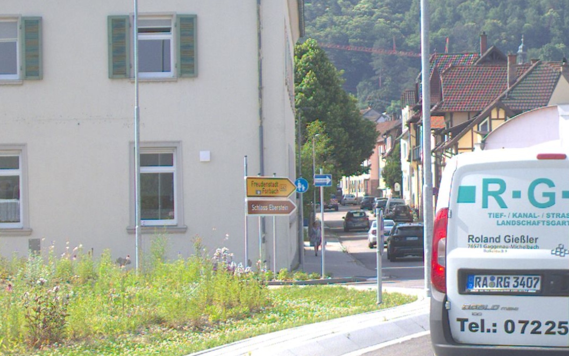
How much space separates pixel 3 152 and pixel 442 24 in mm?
27248

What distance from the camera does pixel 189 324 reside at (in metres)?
21.2

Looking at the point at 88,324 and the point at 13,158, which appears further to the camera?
the point at 13,158

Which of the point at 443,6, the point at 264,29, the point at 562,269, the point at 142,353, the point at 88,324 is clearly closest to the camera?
the point at 562,269

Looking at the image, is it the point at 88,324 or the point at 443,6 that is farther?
the point at 443,6

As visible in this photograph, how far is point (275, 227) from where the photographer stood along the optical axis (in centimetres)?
5032

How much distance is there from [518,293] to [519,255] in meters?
0.27

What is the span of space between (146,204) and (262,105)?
4.16 meters

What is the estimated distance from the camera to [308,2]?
58.3 metres

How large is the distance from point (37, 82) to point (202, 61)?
4528 mm

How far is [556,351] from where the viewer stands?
12203mm

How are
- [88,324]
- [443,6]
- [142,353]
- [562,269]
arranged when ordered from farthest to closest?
[443,6]
[88,324]
[142,353]
[562,269]

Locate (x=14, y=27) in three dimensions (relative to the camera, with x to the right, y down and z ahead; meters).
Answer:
(-7.40, -4.07, 50.75)

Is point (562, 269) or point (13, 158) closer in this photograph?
point (562, 269)

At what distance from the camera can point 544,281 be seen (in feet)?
39.7

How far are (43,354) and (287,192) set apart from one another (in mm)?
27153

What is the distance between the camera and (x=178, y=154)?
50.7m

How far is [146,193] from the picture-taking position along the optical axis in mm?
50436

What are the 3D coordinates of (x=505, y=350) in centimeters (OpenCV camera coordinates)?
(148, 115, 1232)

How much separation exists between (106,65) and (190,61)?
230 cm

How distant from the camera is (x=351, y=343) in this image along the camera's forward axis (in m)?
17.8

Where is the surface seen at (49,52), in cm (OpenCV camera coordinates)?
(-640, -339, 5038)

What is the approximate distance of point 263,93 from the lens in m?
50.4
